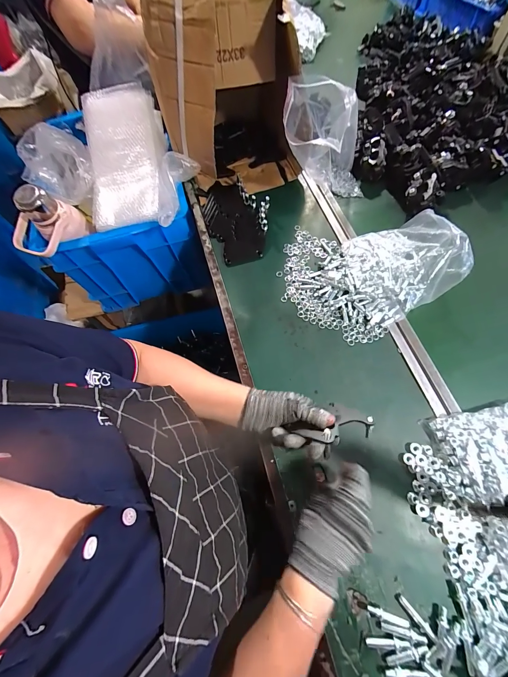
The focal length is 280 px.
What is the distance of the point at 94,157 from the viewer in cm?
65.9

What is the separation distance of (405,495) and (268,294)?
0.41m

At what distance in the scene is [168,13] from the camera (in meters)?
0.48

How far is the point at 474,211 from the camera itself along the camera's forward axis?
0.61 meters

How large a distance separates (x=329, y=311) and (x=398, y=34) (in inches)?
42.98

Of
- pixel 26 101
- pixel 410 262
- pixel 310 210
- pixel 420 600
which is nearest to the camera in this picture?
pixel 420 600

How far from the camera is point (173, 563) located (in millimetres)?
216

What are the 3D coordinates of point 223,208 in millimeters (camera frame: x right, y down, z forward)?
(-72, -305, 649)

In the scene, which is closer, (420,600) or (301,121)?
(420,600)

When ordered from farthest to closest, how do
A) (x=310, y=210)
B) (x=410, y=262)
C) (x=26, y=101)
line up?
(x=26, y=101)
(x=310, y=210)
(x=410, y=262)

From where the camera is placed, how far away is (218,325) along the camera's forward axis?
108.2 cm

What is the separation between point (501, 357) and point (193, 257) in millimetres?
705

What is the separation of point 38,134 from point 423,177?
89.8 cm

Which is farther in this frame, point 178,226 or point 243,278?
point 178,226

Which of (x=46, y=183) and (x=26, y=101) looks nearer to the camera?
(x=46, y=183)

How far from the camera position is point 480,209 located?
615 millimetres

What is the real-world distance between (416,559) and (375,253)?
49.9cm

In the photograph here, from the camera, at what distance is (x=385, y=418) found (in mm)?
451

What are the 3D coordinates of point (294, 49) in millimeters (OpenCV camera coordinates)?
(72, -516, 495)

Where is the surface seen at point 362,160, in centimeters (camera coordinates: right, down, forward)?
(25.3, -41.3, 64.4)

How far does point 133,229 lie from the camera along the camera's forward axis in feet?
2.08

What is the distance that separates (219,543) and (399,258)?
540mm

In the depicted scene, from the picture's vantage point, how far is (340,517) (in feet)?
1.01
